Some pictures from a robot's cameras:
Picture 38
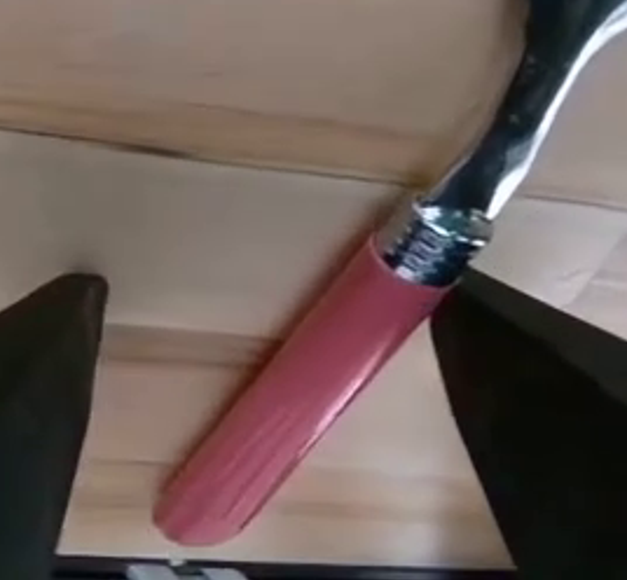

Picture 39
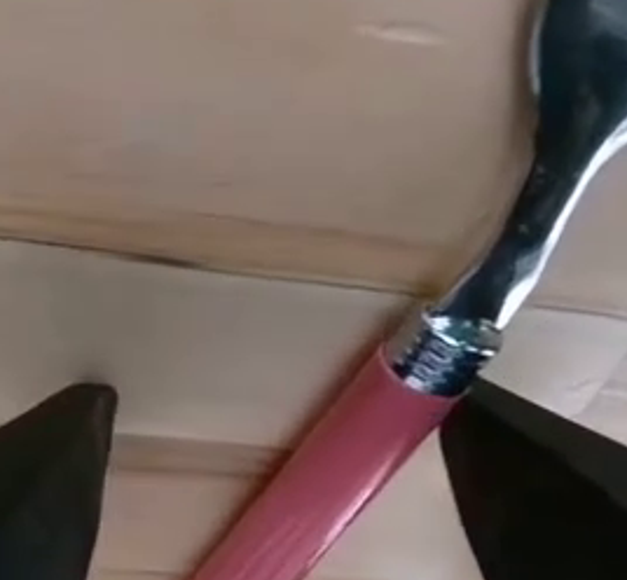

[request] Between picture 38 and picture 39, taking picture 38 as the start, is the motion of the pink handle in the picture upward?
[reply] no
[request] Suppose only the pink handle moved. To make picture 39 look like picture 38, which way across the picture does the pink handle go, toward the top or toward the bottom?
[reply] toward the top
